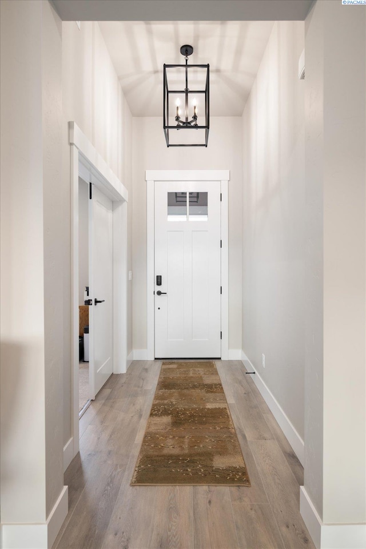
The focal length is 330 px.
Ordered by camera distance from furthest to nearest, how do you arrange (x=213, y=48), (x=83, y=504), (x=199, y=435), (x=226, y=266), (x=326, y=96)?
(x=226, y=266)
(x=213, y=48)
(x=199, y=435)
(x=83, y=504)
(x=326, y=96)

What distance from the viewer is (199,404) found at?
282 cm

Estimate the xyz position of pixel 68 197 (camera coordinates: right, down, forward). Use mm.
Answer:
(-706, -473, 2039)

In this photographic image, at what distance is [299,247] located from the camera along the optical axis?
2.13 m

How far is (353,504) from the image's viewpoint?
1.36 meters

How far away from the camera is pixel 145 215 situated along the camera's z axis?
4285 millimetres

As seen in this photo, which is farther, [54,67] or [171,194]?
[171,194]

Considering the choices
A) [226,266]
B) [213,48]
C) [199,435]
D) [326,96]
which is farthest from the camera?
[226,266]

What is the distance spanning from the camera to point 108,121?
300 cm

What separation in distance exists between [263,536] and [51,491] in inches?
36.9

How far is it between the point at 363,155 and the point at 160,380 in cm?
283

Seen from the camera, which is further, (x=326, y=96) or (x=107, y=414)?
(x=107, y=414)

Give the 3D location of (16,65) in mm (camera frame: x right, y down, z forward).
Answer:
(-681, -853, 1353)

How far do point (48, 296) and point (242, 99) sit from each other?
3421mm

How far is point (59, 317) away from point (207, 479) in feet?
3.92

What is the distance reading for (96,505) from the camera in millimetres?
1624

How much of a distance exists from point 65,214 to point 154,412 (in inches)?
66.9

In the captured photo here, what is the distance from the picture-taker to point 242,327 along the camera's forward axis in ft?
13.9

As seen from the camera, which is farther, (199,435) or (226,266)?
(226,266)

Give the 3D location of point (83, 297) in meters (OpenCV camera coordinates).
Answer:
(-1.55, 0.35, 5.15)

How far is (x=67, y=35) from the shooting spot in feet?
6.64

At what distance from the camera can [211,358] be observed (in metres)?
4.30

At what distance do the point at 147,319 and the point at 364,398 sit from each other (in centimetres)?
315
